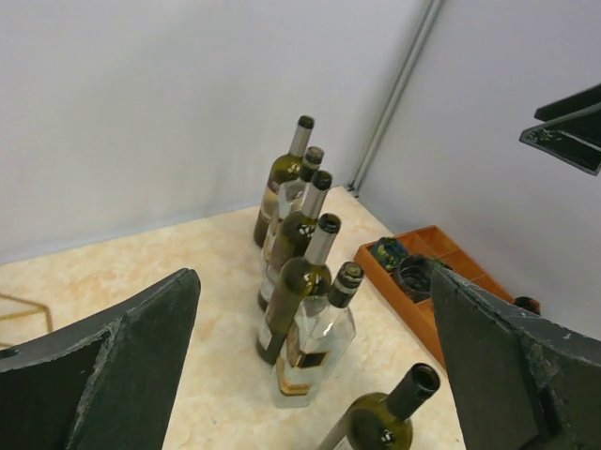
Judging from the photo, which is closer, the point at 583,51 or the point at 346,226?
the point at 583,51

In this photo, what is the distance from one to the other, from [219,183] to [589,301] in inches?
30.85

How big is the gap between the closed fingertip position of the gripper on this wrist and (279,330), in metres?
0.469

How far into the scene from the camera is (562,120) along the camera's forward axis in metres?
0.382

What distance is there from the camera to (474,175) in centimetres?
90.3

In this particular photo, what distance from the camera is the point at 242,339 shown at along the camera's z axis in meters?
0.679

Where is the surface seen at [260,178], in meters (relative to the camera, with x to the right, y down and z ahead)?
(-0.092, -0.107, 0.940)

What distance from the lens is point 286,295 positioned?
55.6 cm

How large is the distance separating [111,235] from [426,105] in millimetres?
751

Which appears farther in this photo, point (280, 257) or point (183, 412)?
point (280, 257)

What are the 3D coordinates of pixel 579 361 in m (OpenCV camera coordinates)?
(0.046, 0.023, 0.065)

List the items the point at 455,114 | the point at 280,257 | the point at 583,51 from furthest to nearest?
the point at 455,114 > the point at 583,51 > the point at 280,257

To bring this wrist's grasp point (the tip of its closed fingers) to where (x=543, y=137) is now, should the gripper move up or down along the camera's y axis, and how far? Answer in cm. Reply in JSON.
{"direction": "up", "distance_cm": 10.8}

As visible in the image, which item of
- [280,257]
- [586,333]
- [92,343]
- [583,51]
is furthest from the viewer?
[586,333]

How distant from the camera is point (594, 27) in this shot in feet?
2.225

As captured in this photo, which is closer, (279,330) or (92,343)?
(92,343)

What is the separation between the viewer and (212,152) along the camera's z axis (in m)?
0.806

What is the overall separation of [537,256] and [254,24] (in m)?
0.718

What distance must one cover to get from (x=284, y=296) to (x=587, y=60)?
673mm

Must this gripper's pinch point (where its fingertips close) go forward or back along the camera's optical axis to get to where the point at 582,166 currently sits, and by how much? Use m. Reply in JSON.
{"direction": "forward", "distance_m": 0.229}

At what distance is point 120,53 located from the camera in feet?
1.915

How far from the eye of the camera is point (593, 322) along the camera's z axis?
77.7cm

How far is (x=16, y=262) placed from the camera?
67.1 cm

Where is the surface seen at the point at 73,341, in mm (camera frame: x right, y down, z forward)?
(-46, 24, 83)

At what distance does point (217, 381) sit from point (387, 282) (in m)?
0.388

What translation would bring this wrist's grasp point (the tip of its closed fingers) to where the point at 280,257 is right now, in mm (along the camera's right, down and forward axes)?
(-36, 32, 495)

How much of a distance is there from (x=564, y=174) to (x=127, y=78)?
2.600ft
